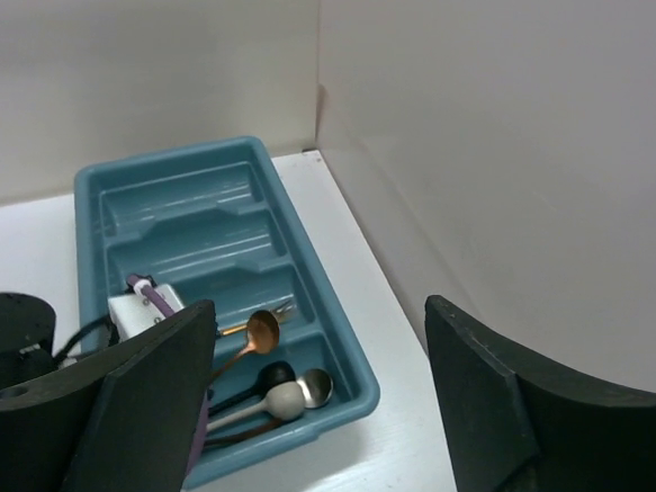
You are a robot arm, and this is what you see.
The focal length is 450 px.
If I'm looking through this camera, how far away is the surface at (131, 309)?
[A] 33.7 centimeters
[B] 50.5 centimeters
[A]
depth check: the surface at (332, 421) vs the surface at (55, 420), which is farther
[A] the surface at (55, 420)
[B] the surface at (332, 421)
[B]
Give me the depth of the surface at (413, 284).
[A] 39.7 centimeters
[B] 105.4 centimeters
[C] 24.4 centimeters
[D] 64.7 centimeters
[D]
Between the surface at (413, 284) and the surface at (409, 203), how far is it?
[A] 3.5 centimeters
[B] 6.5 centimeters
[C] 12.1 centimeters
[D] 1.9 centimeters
[C]
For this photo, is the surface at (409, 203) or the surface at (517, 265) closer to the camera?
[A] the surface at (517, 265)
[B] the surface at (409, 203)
[A]
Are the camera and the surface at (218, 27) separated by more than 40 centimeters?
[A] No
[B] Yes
[B]
